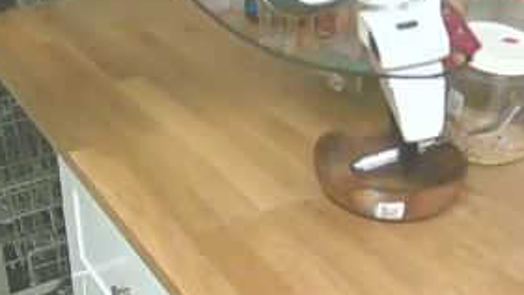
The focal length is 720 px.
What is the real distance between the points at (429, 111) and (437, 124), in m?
0.016
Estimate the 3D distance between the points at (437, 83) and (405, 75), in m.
0.029
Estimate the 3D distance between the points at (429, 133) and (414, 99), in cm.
4.0
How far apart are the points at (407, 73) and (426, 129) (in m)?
0.058
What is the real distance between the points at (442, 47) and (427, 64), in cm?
2.2
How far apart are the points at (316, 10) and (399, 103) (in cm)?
11.7
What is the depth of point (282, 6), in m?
0.649
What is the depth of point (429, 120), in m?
0.677
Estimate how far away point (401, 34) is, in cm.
66.2
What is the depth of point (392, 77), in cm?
66.6
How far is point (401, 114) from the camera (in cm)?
67.6
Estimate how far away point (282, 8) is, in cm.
65.1
